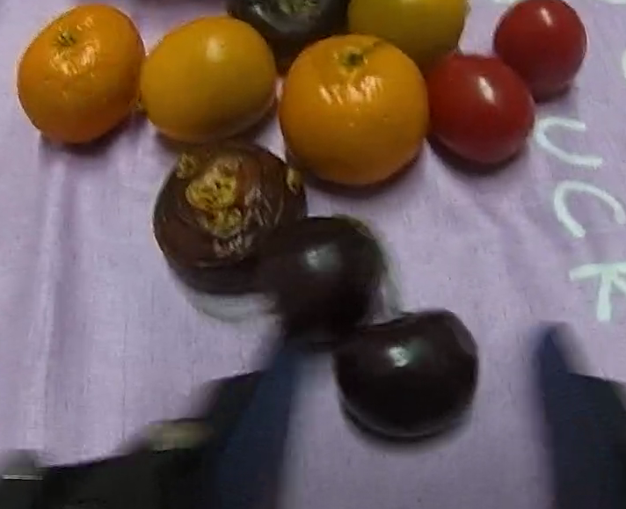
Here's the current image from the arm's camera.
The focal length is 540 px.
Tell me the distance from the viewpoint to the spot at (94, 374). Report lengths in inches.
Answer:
approximately 5 inches
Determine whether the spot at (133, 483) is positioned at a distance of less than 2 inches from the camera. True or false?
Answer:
false
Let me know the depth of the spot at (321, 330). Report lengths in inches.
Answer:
approximately 5 inches
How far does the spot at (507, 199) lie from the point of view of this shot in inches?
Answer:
approximately 6 inches
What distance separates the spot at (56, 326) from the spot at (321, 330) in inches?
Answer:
approximately 3 inches
